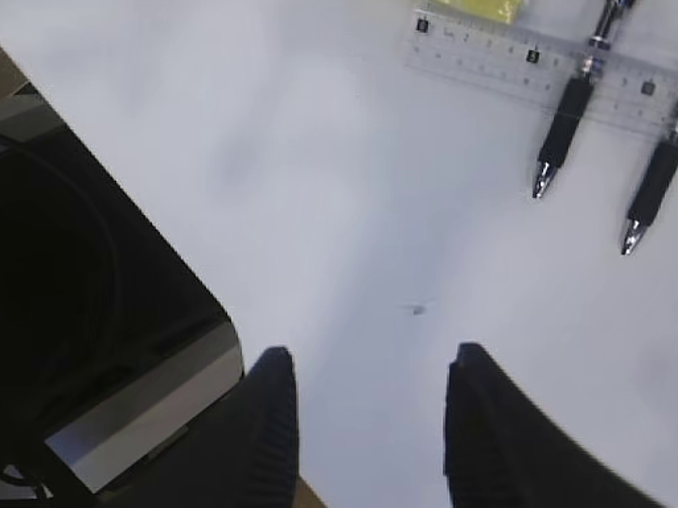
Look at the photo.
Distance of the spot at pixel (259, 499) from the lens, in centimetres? ~8.9 centimetres
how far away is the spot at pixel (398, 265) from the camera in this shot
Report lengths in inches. ~12.1 inches
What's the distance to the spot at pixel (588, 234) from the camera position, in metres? ~0.297 metres
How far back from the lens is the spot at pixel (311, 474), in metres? ~0.332 metres
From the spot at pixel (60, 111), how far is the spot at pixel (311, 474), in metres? ~0.213 metres
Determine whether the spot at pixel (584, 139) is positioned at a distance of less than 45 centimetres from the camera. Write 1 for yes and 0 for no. 1
